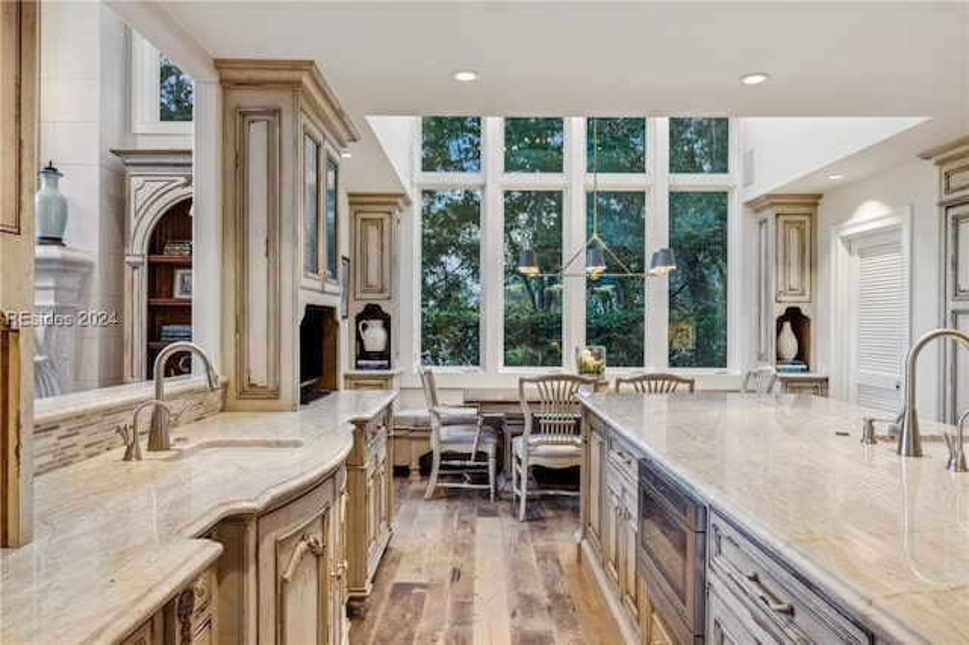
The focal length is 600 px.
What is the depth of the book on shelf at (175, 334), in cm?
422.3
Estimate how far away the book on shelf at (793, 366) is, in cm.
573.8
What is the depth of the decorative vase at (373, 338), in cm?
578.5
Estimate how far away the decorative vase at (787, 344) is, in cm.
584.4
